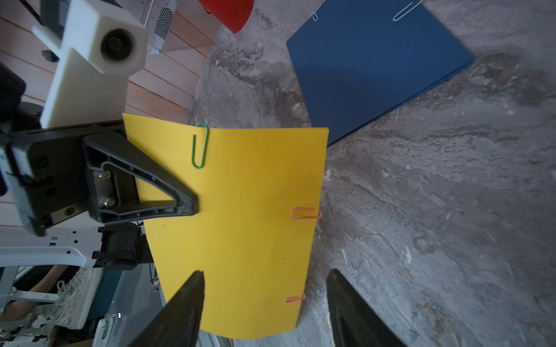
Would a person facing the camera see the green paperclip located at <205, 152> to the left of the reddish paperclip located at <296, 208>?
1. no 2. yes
1
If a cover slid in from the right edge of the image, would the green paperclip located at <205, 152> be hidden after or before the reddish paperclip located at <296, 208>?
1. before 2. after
2
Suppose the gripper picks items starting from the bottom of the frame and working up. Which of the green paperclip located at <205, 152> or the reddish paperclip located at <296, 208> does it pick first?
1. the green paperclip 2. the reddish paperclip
2
